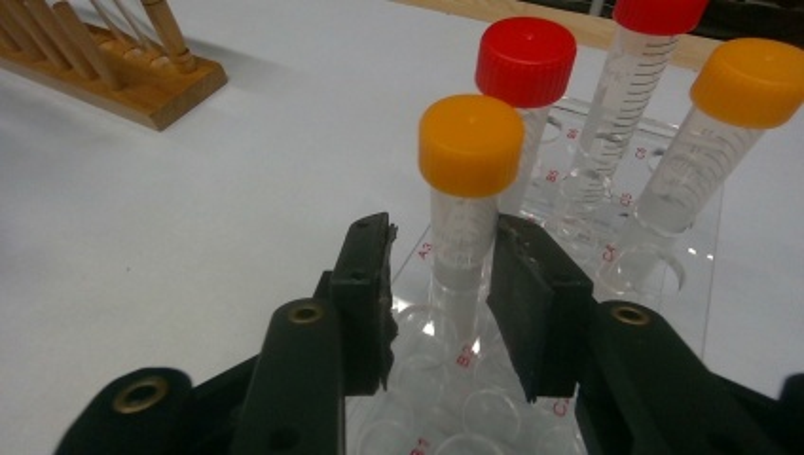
Q1. How wide is the orange cap at (471, 126), for grasping purposes, in cm? Tell me briefly.
A1. Just about 1.9 cm.

Q2. How far away from the viewer does the orange cap at (471, 126) sit, in cm? Tell me briefly.
A2. 7.9 cm, roughly.

